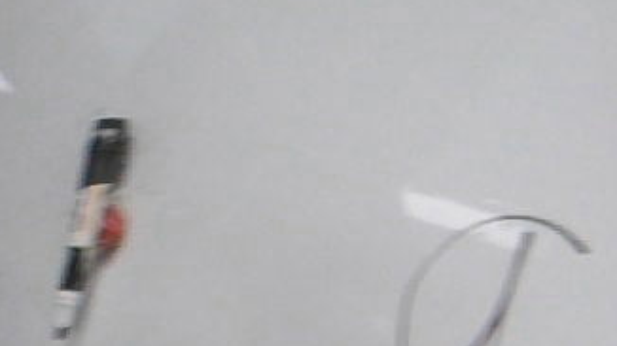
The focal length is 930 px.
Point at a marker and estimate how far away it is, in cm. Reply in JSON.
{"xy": [110, 135], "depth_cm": 58.6}
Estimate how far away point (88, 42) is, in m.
0.627
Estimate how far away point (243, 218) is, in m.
0.533
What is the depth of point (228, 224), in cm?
54.0
